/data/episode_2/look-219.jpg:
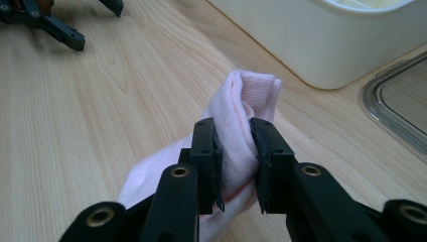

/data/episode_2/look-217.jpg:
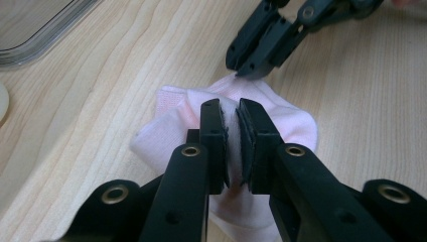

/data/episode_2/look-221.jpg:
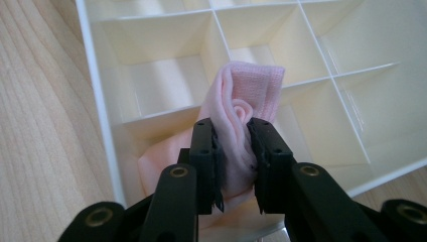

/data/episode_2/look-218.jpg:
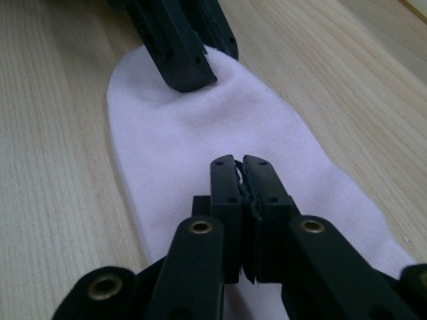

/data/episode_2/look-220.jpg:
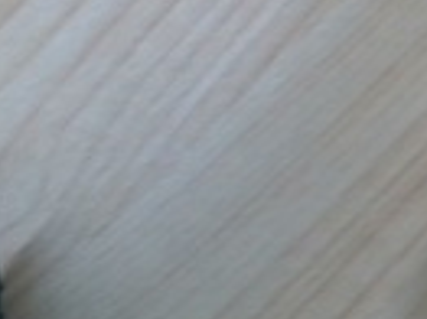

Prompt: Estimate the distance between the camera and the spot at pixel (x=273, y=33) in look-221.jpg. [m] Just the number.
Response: 0.182

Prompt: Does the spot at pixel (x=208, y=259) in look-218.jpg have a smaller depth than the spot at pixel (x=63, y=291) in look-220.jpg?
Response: yes

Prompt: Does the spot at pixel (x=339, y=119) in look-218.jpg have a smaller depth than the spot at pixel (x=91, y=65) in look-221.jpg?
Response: no

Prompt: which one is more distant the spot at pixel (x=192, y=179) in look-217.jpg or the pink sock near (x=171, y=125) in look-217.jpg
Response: pink sock near (x=171, y=125) in look-217.jpg

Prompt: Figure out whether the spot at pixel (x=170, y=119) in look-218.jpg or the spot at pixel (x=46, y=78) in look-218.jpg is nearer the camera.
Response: spot at pixel (x=170, y=119) in look-218.jpg

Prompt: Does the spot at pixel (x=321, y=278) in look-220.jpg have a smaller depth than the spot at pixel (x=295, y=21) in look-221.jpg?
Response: yes

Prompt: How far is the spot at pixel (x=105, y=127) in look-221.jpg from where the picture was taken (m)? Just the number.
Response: 0.076

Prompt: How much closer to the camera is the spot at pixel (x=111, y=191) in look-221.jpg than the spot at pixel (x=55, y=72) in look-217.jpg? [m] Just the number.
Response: 0.021

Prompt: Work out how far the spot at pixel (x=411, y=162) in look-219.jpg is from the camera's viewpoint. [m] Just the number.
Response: 0.153

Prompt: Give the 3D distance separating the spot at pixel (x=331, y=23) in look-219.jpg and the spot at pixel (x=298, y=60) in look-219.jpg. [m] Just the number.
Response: 0.048

